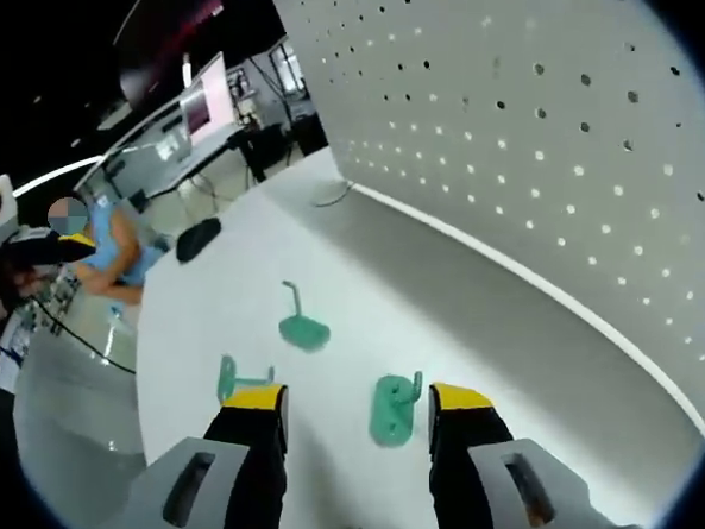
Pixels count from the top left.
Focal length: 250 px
From the viewpoint of this photo, pixel (458,89) is 12.0 cm away.
Looking through the camera, pixel (440,457) is about 6.2 cm away.
Pixel (540,380) and pixel (231,241) differ in depth, and the closer of them is pixel (540,380).
In the comparison between pixel (512,293) and pixel (209,106), the closer to the camera is pixel (512,293).
